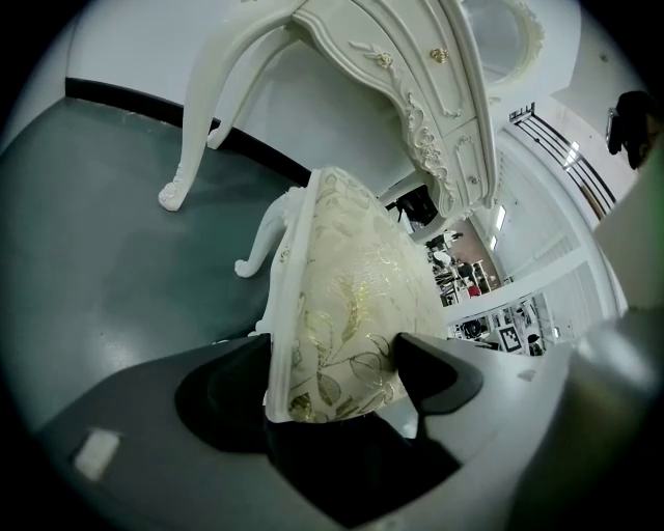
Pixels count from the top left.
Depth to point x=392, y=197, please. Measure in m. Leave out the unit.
0.906
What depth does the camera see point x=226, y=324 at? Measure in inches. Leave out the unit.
14.3
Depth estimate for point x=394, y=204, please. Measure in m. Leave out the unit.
1.382
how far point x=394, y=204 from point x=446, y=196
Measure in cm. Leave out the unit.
98.7
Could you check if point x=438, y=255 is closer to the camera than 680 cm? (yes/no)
Yes.
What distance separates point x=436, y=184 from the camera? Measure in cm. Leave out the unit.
44.6
